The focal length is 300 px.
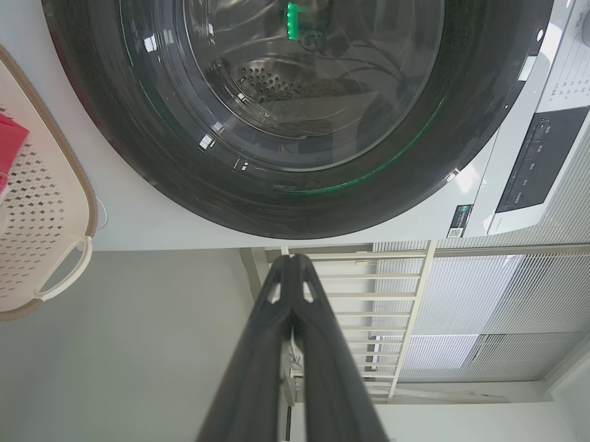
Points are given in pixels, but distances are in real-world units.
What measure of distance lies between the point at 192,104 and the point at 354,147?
0.700 ft

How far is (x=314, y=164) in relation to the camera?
418mm

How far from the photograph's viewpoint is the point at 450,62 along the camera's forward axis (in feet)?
1.016

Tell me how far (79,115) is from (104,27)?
122 mm

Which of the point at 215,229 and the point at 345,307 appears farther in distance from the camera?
the point at 345,307

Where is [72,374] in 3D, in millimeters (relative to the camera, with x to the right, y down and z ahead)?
(-452, 313, 572)

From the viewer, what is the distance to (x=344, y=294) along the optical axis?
176.9 centimetres

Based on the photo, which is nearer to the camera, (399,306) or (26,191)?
(26,191)

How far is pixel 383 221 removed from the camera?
0.404 m

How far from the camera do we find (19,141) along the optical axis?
1.190ft

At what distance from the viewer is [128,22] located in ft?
1.006

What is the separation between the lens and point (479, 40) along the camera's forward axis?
0.284 meters

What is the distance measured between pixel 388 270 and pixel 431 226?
51.89 inches

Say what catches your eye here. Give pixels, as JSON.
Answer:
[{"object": "perforated steel drum", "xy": [267, 80]}]

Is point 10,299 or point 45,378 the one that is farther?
point 45,378

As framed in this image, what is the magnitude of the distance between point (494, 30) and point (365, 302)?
1.681 metres

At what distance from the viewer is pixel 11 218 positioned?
1.349 ft

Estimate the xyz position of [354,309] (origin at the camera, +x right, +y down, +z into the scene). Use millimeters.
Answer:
(370, 552, 1833)
